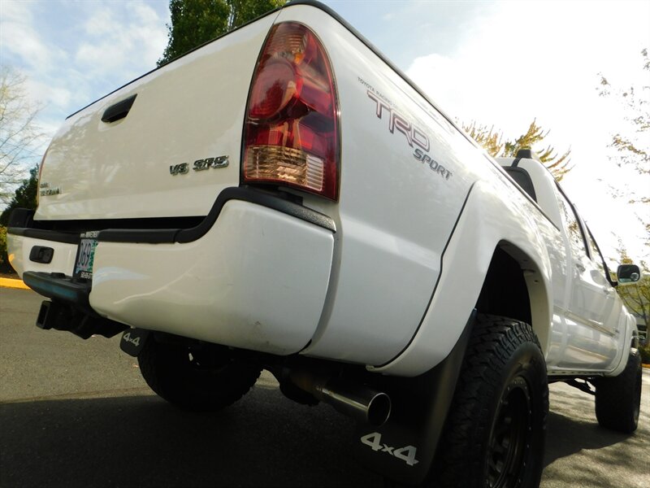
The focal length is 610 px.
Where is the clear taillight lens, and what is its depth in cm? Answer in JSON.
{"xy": [293, 115], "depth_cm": 147.4}
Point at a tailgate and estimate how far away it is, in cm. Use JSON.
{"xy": [157, 139], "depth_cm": 178.4}
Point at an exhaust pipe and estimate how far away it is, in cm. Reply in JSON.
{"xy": [347, 397], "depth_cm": 164.7}
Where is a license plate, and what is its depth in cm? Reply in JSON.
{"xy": [85, 255], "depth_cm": 190.7}
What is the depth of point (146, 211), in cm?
174.4
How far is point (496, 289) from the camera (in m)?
2.472
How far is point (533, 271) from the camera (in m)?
2.280
